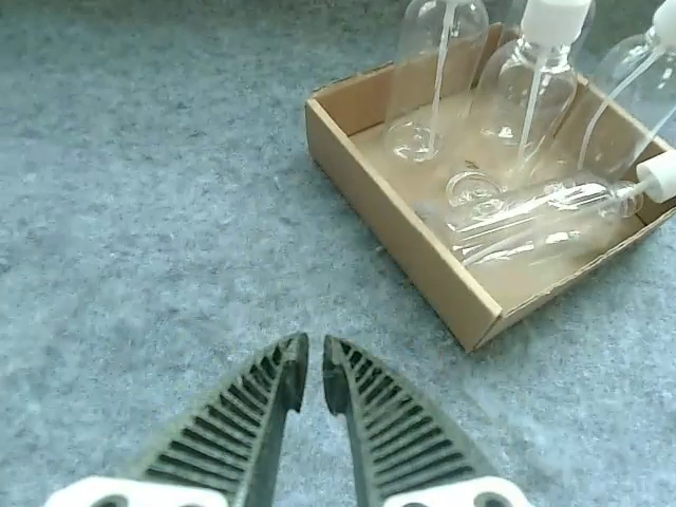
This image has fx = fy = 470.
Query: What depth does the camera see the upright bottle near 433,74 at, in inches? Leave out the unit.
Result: 9.5
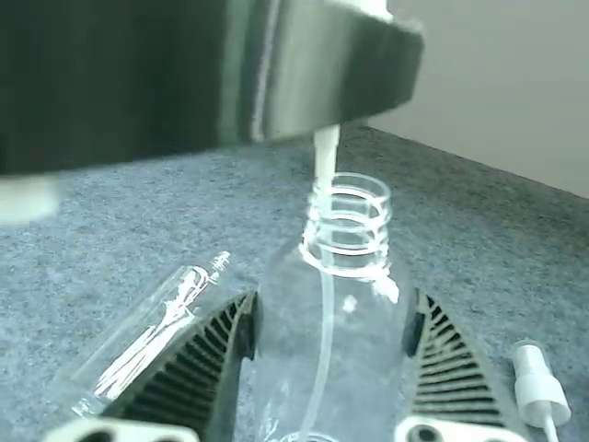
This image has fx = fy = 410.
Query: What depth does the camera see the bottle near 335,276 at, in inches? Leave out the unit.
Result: 4.2
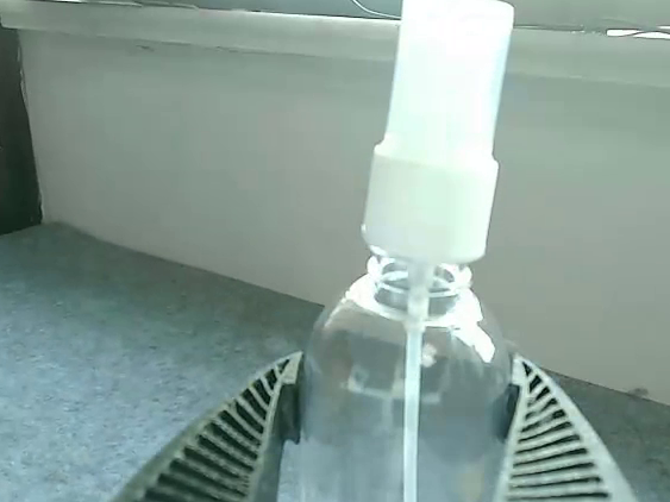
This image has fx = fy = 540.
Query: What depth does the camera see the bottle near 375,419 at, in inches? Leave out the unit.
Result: 4.0
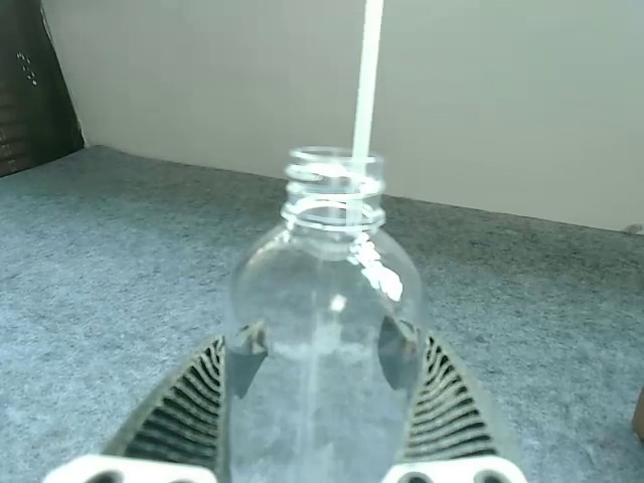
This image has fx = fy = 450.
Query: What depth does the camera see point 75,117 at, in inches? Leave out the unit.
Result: 27.0
